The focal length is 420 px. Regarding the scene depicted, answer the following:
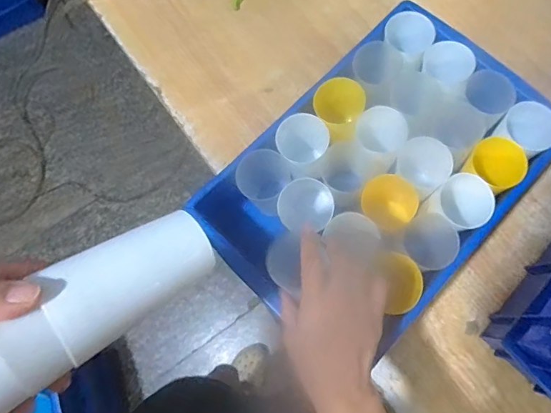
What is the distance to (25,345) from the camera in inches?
9.55

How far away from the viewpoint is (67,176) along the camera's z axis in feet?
4.793

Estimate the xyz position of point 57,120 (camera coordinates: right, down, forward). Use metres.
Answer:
(-0.727, -0.294, 1.502)

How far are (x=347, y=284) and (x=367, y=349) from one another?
2.21 inches

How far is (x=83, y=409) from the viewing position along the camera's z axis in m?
1.097

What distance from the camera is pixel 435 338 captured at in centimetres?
52.8

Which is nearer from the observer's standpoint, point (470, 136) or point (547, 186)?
point (470, 136)

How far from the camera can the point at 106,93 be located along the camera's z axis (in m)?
1.533

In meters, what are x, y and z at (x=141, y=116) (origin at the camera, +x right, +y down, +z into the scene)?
(-0.453, -0.313, 1.495)

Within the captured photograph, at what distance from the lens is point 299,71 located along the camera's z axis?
2.121 feet

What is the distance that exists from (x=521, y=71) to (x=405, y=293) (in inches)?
16.72

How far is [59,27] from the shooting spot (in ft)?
5.392

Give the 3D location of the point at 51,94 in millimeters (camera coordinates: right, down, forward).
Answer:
(-768, -393, 1545)

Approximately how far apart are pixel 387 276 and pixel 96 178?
124.5 centimetres

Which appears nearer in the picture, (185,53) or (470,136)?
(470,136)

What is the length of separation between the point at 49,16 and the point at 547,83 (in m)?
1.711

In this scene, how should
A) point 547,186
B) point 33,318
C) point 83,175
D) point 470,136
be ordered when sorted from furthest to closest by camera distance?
point 83,175, point 547,186, point 470,136, point 33,318

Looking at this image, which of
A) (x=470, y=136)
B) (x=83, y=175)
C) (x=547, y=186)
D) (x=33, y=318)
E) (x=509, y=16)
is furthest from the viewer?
(x=83, y=175)

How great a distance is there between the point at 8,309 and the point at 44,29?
1.731 meters

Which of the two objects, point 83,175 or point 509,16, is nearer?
point 509,16

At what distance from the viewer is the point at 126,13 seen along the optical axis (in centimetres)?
69.6

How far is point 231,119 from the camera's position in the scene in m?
0.633

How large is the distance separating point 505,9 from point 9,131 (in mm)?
1519
